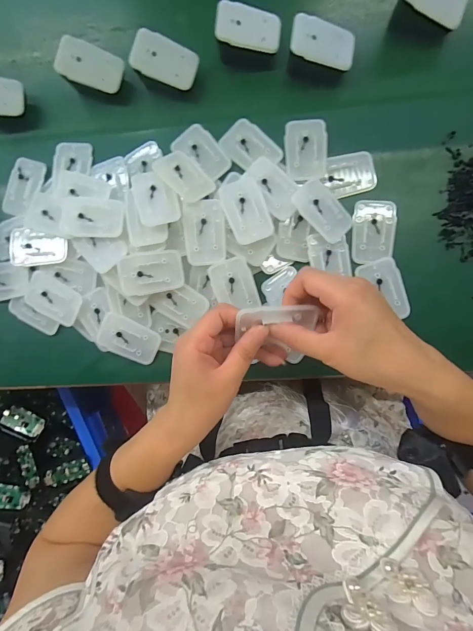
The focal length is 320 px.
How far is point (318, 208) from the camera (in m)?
0.35
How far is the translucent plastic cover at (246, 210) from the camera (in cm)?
35.0
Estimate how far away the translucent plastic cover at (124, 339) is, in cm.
37.0
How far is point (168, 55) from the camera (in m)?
0.36
